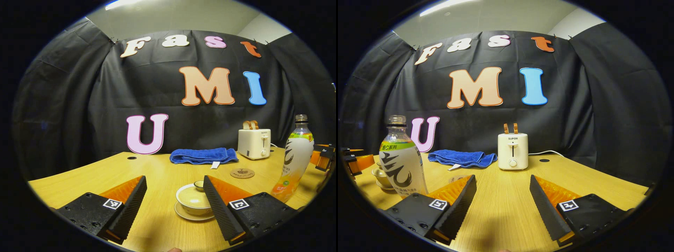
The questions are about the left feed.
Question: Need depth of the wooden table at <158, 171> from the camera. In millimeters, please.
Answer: 408 millimeters

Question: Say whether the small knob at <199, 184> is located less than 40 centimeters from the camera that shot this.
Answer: yep

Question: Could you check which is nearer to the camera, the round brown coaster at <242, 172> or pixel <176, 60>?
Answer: the round brown coaster at <242, 172>

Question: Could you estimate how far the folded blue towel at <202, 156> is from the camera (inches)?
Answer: 20.5 inches

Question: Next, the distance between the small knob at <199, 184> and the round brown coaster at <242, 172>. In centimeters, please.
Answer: 27.1 centimeters

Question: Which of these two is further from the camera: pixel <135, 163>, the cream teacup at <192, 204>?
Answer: pixel <135, 163>

